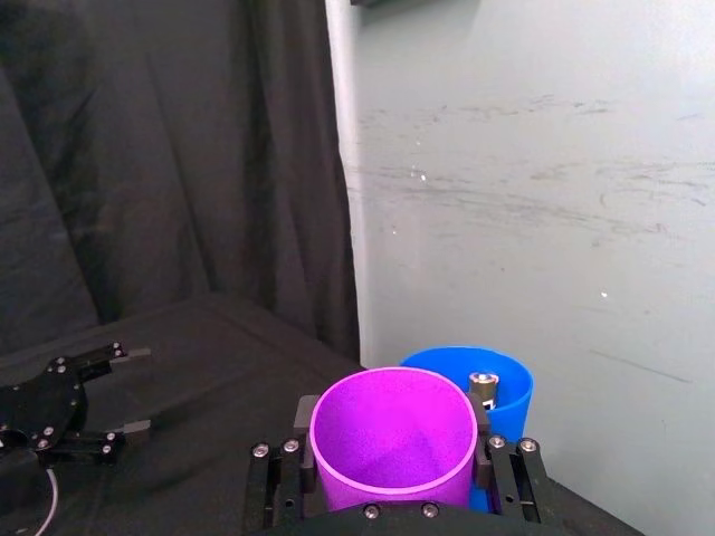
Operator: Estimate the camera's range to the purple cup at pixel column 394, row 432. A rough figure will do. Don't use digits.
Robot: One hundred sixty-five millimetres
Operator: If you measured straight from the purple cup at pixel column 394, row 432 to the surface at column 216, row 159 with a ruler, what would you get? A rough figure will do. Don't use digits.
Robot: Seven hundred twenty-seven millimetres
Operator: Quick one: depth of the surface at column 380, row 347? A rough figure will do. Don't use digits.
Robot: One thousand twenty-nine millimetres
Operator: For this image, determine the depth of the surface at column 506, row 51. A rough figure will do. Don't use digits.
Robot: Five hundred ninety-four millimetres
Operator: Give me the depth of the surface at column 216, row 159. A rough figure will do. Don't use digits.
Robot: Seven hundred ninety millimetres
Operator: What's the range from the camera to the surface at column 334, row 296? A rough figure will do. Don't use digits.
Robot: Nine hundred fifty millimetres
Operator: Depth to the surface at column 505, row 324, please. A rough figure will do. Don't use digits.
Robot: Seven hundred twenty-eight millimetres
